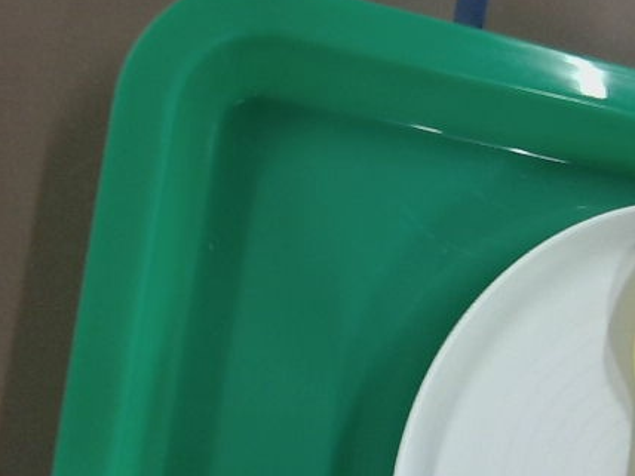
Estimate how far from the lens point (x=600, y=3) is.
8.7 in from the camera.
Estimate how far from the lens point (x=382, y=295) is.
8.2 in from the camera.
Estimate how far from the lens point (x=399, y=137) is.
8.2 in from the camera.
